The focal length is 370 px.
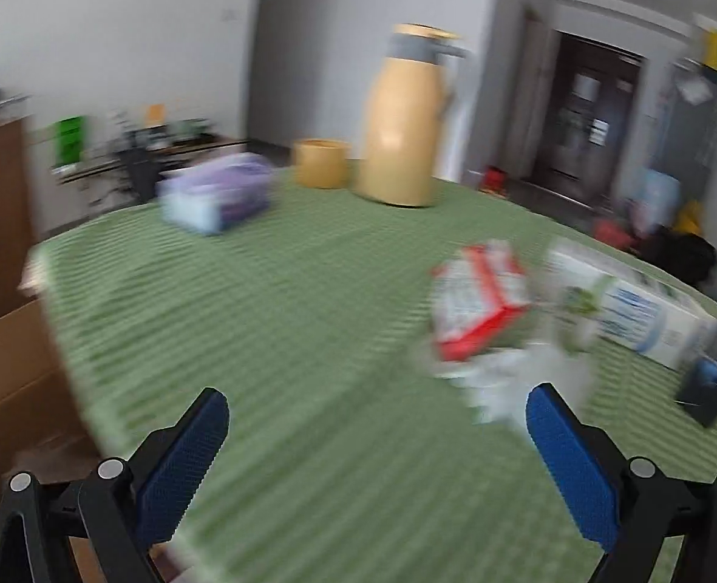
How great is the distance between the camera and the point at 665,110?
186.4 centimetres

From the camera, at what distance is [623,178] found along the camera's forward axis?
11.701ft

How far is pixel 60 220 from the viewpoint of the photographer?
174.4 cm

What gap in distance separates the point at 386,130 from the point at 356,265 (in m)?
0.268

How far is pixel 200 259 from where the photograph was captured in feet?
1.293

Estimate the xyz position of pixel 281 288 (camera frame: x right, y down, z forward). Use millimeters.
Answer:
(-77, -3, 368)

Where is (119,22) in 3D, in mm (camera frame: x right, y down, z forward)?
(-1462, -1590, 1442)

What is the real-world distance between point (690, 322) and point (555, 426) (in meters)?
0.361

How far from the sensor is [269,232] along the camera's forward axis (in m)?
0.468

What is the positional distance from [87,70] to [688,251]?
339.0cm

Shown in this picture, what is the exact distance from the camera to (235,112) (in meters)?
2.507

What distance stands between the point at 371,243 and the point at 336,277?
0.104m

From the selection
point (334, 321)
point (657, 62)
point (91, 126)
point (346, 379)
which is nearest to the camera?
point (346, 379)

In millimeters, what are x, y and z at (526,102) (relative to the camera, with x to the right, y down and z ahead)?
(1894, -2161, 3564)

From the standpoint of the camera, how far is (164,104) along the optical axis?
6.597ft

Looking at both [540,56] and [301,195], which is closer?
[301,195]

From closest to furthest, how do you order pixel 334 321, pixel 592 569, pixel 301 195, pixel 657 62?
pixel 592 569, pixel 334 321, pixel 301 195, pixel 657 62

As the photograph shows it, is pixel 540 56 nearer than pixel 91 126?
No

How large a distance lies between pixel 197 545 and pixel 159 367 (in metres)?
0.143

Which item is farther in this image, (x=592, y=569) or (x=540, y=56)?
(x=540, y=56)

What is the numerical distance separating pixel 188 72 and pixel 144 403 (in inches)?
102.03

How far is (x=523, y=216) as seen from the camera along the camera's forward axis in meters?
0.680

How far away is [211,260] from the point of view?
395 millimetres
